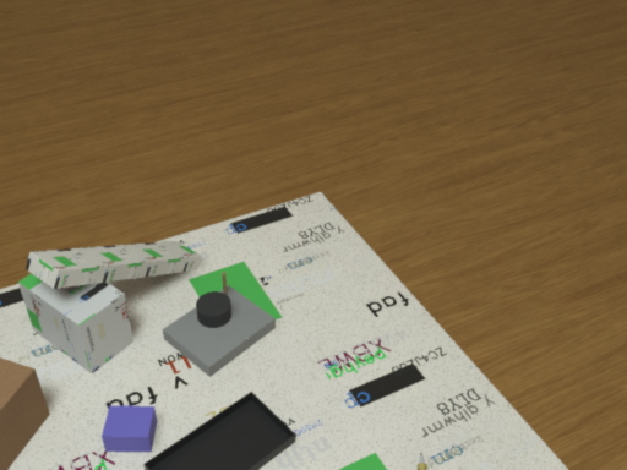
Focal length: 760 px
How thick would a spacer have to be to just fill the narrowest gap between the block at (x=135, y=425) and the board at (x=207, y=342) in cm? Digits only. 8.1
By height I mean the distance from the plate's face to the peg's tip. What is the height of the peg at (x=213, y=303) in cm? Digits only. 2.1
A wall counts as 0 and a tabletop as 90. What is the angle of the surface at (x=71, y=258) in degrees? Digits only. 60
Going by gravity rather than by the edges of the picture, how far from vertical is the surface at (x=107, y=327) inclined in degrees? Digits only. 0
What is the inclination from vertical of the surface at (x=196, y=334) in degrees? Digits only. 90
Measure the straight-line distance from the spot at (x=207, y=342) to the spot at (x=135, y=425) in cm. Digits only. 14.1
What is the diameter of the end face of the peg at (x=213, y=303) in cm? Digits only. 4.2
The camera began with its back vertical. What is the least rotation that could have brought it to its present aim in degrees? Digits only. 40
